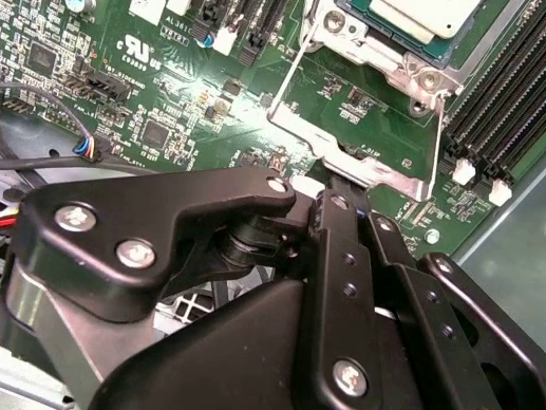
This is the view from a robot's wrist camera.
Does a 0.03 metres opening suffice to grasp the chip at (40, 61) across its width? yep
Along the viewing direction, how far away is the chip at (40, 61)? It's about 0.187 metres away.
